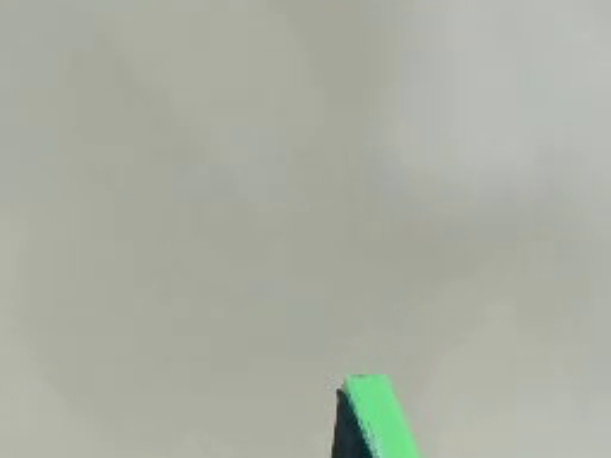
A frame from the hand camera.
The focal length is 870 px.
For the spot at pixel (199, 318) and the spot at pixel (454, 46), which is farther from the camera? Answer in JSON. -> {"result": "spot at pixel (454, 46)"}
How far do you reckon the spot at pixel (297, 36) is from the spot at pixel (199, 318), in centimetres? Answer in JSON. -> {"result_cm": 16.0}
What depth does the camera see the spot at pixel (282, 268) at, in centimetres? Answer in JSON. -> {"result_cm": 35.3}
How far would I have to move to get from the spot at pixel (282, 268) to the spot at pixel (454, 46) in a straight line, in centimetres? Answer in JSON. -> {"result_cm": 16.1}
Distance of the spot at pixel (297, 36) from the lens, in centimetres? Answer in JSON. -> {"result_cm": 42.1}
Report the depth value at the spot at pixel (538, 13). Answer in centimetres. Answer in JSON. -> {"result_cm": 46.2}
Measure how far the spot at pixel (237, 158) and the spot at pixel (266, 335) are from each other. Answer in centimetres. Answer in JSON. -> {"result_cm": 8.4}
